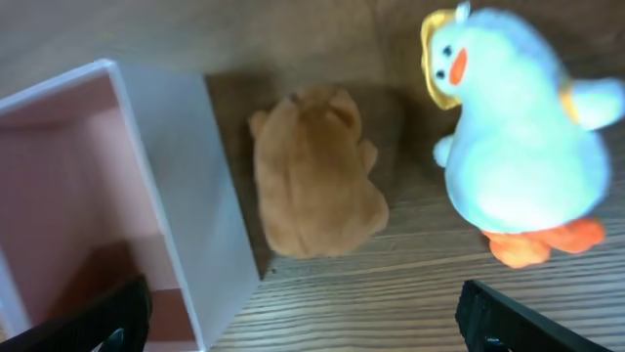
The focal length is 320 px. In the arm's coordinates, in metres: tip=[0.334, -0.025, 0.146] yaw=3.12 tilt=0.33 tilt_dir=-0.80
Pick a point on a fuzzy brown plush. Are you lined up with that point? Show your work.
Fuzzy brown plush: pixel (317, 176)
Spot straight below the gripper: (348, 206)
Offset right in the picture ≈ -0.015 m
Offset up in the picture ≈ 0.019 m
Picture right, in the arm's axes = (cos(yaw), sin(yaw)) = (cos(3.12), sin(3.12)) = (-1.000, 0.022)
Picture up, in the arm's axes = (-sin(yaw), cos(yaw)) = (-0.022, -1.000)
Move = offset right × picture right + offset up × picture up = -0.015 × (-1.000, 0.022) + 0.019 × (-0.022, -1.000) = (0.015, -0.019) m
New position = tip + move = (0.334, -0.025) + (0.015, -0.019) = (0.349, -0.044) m
Distance to move = √(0.015² + (-0.019)²) = 0.024 m
Lined up (within 0.02 m)? 0.024 ≥ 0.02, so no
